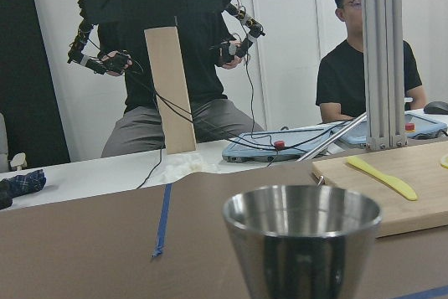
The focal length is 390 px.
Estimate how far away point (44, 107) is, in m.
2.197
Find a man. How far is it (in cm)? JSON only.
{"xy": [341, 98], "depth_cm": 177.4}
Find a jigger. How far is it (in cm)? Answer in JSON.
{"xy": [302, 239], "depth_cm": 10.6}
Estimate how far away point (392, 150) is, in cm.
65.1
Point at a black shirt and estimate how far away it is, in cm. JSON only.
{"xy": [341, 71], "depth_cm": 177.8}
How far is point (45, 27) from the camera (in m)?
2.217
